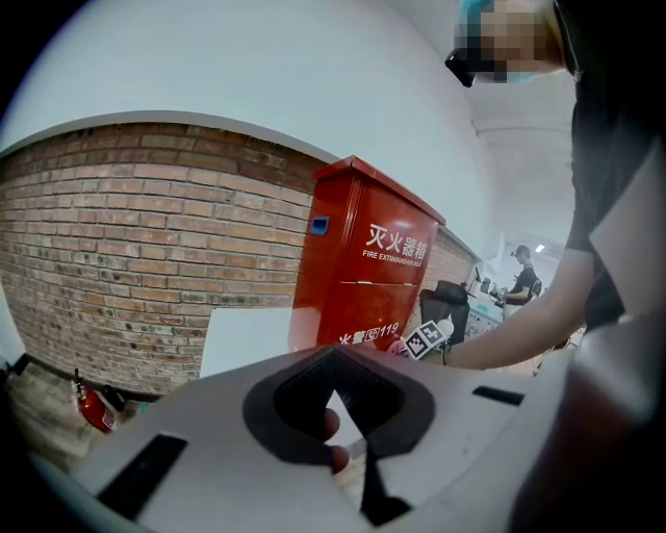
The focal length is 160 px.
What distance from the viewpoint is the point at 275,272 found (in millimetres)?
672

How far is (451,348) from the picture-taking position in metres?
0.31

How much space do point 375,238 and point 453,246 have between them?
5.901 feet

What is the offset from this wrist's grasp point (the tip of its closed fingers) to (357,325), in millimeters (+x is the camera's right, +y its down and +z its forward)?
(51, 81, 248)

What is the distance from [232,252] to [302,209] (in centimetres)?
33.7

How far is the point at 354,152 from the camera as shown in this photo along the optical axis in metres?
0.54

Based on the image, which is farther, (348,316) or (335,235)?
(348,316)

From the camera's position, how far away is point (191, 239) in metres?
0.47

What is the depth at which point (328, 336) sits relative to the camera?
0.32 metres

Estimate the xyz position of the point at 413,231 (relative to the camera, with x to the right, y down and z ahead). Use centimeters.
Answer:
(20.3, -9.2, 36.3)

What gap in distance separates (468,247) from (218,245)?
91.32 inches

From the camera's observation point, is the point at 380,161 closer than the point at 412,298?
No

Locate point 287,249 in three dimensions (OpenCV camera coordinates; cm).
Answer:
(-19.4, -8.3, 67.0)

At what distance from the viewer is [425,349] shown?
333mm

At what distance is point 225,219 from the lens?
1.679 feet

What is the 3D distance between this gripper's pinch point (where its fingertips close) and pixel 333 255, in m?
0.20

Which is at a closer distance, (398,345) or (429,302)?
(398,345)

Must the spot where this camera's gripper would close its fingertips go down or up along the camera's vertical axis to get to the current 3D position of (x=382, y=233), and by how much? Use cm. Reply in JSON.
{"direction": "up", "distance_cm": 12.5}

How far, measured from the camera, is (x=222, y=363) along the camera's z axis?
1.145 feet

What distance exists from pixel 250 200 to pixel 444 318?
1.52 meters

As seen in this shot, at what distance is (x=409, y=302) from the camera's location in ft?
1.49

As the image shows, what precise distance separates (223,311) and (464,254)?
2.69 meters

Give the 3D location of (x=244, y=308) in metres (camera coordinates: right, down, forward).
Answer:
(-0.393, 0.180, 0.638)

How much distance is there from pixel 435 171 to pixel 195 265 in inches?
55.39

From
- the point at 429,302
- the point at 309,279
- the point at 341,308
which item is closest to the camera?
the point at 341,308

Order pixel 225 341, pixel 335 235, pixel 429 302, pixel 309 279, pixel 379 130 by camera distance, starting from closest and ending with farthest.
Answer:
pixel 335 235
pixel 309 279
pixel 225 341
pixel 379 130
pixel 429 302

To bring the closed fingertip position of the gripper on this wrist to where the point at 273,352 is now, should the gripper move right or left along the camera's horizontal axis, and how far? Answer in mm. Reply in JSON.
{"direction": "left", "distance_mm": 198}
